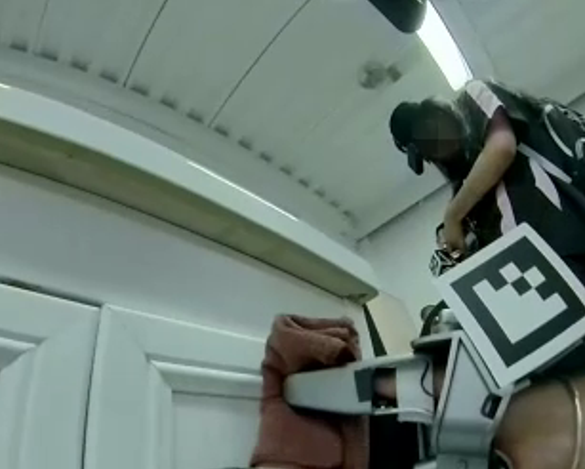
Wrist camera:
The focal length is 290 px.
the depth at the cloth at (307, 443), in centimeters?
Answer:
16.5 centimeters
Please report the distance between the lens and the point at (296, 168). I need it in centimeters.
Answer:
290.3 centimeters
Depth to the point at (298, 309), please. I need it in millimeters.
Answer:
301 millimeters
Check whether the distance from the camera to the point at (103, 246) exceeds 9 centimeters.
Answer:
Yep
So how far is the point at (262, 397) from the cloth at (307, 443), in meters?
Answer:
0.051 meters
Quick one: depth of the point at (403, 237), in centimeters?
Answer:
314.9 centimeters
